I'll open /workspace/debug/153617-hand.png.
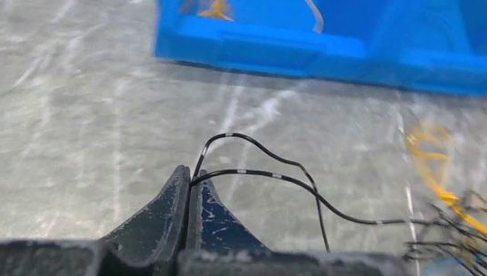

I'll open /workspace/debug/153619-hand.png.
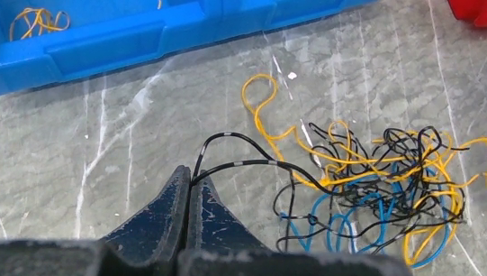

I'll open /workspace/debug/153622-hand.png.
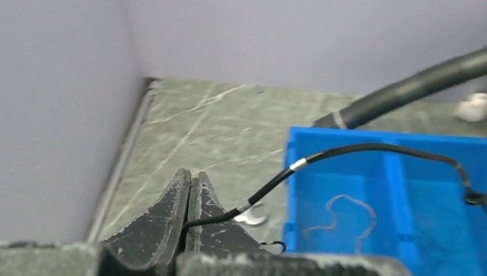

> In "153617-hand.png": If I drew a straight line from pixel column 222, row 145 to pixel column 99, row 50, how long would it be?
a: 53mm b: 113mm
b
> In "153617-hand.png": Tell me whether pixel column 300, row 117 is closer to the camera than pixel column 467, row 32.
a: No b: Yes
b
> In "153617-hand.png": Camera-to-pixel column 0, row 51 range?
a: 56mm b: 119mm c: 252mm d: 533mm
c
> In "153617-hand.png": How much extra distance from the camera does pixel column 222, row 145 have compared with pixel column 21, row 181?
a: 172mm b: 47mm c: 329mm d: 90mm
b
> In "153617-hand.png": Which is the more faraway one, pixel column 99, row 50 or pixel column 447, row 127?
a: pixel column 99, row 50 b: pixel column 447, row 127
b
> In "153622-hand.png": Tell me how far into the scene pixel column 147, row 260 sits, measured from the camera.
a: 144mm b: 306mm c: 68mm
c
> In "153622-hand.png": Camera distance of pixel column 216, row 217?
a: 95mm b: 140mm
a
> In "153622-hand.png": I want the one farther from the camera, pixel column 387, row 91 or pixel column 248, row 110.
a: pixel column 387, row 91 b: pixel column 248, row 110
b
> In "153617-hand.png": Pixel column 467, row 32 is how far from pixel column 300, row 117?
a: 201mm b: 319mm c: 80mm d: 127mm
a
